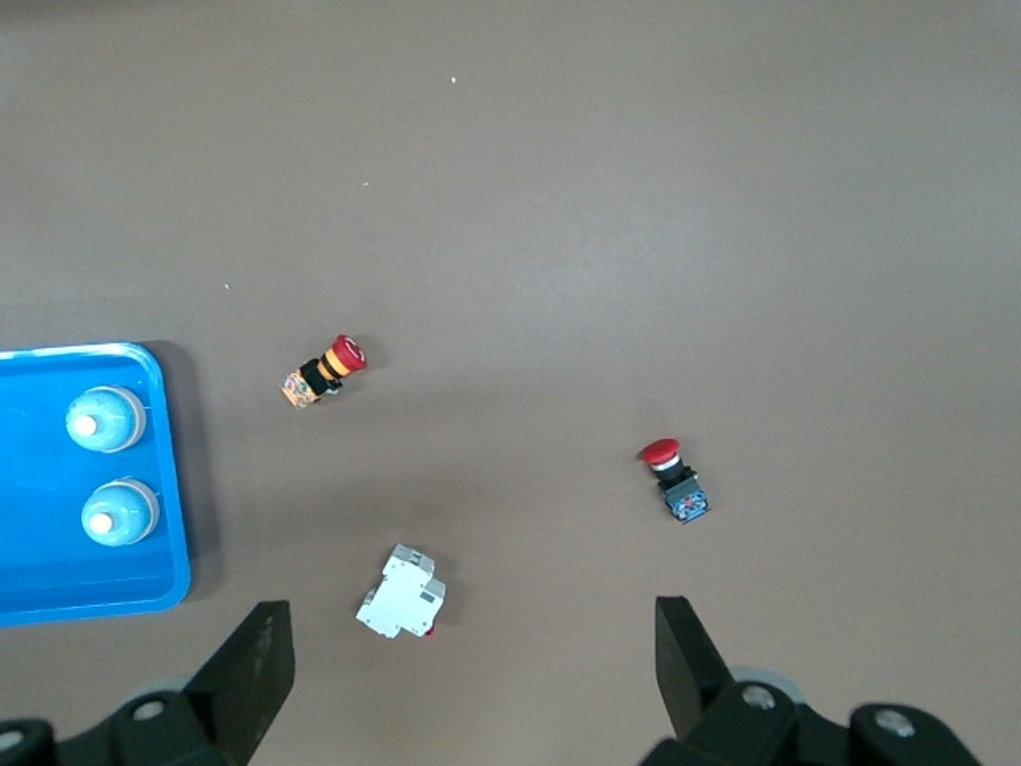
Should the camera pan left to bring the red-and-blue button at (677,477) to the centre of the shot?
no
To guard the red-capped orange button at (326,369) against a sideways collision with the red-and-blue button at (677,477), on which side of the red-capped orange button at (326,369) should a bumper go, left or right?
right
A curtain is raised over the photo from its bottom edge. Which of the red-capped orange button at (326,369) or the white blocky breaker gets covered first?
the white blocky breaker
With x growing to the right, is centre_x minus the red-capped orange button at (326,369)'s x less than zero?
no
Sliding a ruler held flat across the picture from its top edge downward, which of the white blocky breaker or the red-capped orange button at (326,369) does the ruler reach first?
the red-capped orange button
